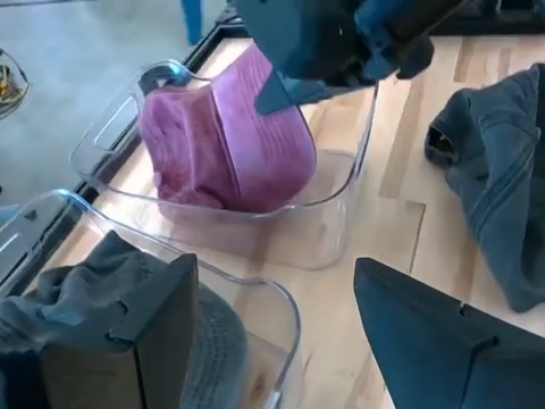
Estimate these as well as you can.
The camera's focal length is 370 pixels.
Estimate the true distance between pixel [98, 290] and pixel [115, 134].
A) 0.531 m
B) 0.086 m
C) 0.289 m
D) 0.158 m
C
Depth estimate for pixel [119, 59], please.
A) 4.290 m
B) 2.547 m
B
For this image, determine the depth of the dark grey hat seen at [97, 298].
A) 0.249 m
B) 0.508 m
A
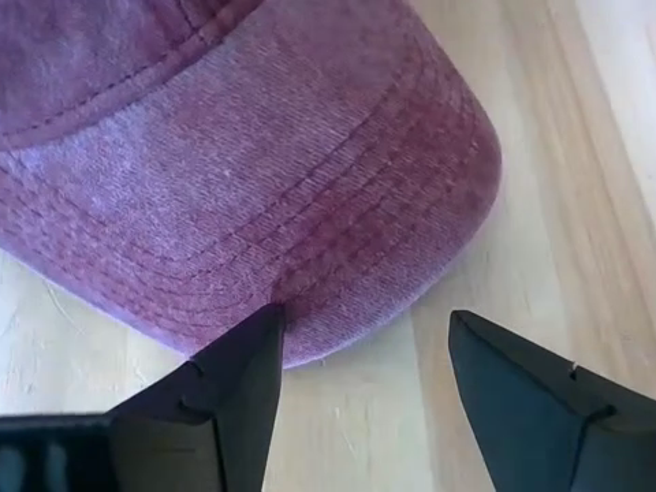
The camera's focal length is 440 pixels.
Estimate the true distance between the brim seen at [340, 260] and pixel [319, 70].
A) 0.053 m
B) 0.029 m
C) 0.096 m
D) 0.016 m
A
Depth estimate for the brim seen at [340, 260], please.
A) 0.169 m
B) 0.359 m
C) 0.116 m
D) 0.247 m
C
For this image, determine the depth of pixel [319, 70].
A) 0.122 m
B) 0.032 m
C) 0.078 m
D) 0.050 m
A
